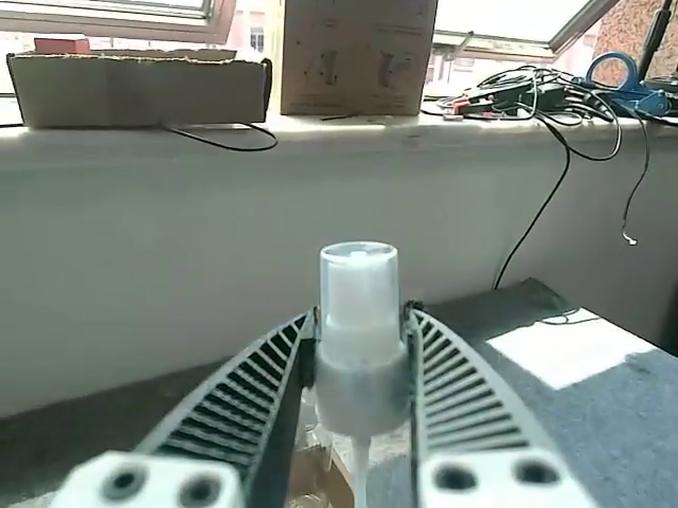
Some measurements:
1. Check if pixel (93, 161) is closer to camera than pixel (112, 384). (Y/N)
Y
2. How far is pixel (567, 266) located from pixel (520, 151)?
28.7 cm
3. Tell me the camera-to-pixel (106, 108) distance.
36.3 cm
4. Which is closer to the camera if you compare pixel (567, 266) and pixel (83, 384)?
pixel (83, 384)
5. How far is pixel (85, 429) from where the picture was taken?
44.0 cm
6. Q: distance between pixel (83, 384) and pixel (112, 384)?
2.7 cm
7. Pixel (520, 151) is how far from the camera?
67.2 cm
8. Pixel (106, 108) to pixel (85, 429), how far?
28.8 cm
